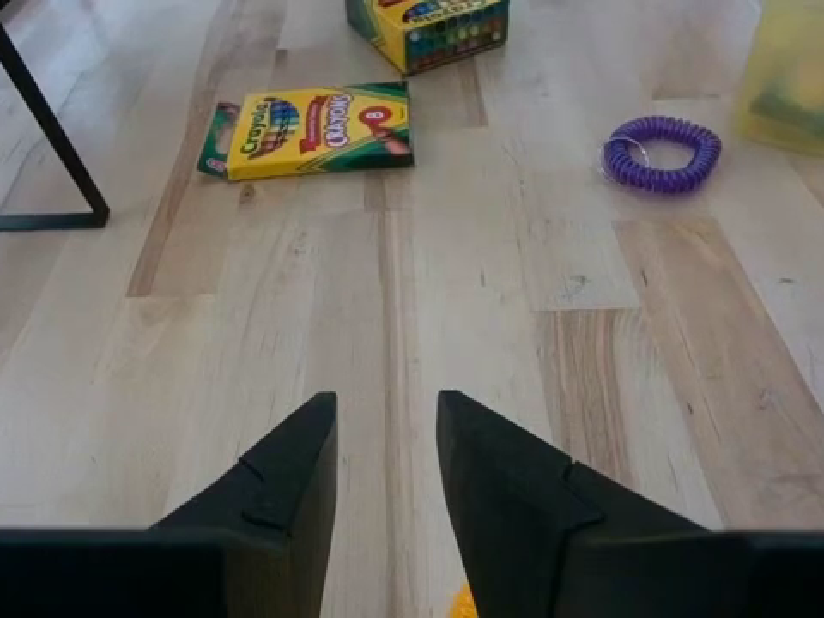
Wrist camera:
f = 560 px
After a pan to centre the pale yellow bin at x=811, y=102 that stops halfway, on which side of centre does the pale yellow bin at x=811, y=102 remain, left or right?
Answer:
right
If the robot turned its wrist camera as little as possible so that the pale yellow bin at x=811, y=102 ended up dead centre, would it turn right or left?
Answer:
right
